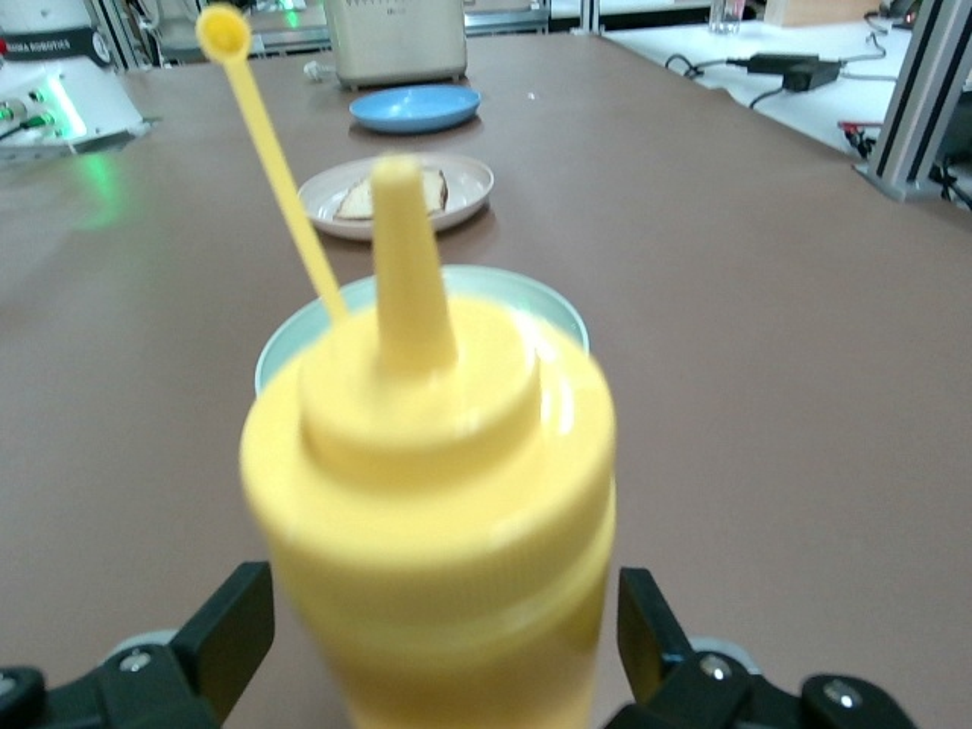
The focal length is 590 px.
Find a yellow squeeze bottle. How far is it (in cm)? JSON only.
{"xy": [427, 456], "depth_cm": 7.6}
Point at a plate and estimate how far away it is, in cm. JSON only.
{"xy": [441, 110], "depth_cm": 88.2}
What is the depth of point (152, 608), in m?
0.25
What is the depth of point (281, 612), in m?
0.25
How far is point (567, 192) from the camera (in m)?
0.62
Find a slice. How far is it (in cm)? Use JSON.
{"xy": [356, 205], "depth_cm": 57.6}
